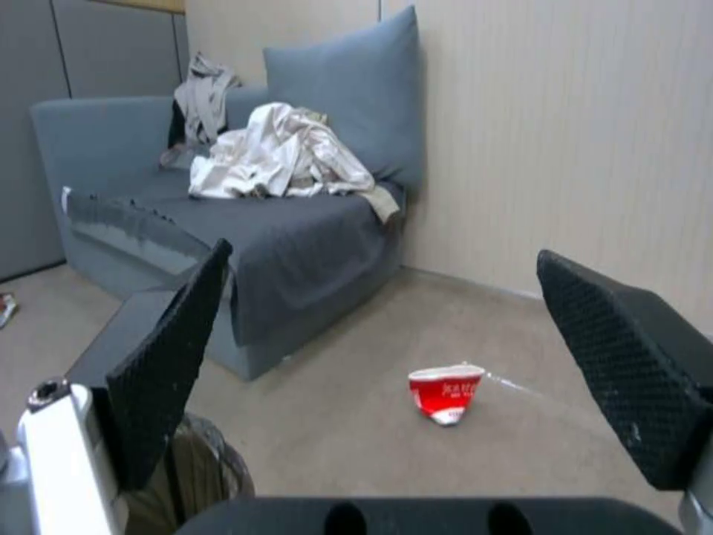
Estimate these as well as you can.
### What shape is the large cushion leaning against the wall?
It is roughly square with pointed corners.

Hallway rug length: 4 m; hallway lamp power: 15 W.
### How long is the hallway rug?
4 m

### Looking at this photo, what's the depth of point 39,30 (centimeters)?
146.7 cm.

### Would you say the spot at 204,464 is behind point 290,273, depth-wise, from the camera's view?
No.

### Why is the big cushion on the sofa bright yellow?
It isn't yellow; it's blue-grey.

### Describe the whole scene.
A blue-grey sofa stands in a corner against a pale wall, with a large cushion and some crumpled cloth on it. A red and white piece of packaging lies on the beige floor in front. Dark gripper fingers show at the left and right sides of the view.

